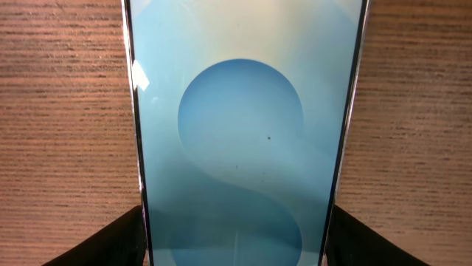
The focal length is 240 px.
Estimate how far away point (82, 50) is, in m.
0.08
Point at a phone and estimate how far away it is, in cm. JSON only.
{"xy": [243, 65], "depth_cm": 7.6}
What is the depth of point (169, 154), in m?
0.09
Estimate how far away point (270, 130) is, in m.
0.08
